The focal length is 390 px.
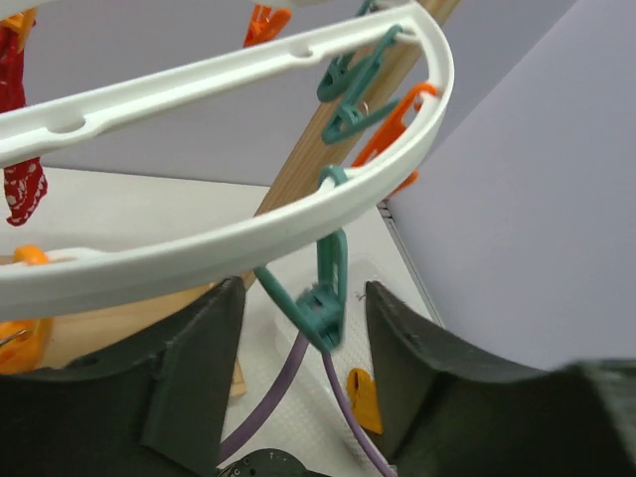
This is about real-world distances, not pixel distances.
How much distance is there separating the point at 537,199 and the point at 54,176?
854 millimetres

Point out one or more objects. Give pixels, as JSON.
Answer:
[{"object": "hanger", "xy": [179, 260]}, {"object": "teal clip", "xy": [323, 303]}]

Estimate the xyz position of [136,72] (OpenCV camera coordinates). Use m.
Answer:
(-0.252, -0.240, 0.543)

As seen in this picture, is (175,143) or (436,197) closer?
(175,143)

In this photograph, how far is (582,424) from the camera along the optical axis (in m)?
0.034

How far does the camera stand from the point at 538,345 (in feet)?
2.402

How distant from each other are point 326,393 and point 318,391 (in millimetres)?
15

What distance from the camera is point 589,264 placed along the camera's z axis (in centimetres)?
66.4

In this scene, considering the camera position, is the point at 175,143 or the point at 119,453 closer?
the point at 119,453

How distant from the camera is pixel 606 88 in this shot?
649 mm

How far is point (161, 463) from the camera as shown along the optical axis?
0.254 ft

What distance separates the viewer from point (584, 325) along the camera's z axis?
2.192 feet

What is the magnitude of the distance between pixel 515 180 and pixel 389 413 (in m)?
0.791

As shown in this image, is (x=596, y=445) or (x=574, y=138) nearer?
(x=596, y=445)

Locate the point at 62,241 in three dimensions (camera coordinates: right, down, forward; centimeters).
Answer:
(-37.6, -0.2, 57.3)

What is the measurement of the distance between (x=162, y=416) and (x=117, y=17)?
1.811 ft

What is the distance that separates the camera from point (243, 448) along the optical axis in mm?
537

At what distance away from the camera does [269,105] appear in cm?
67.4
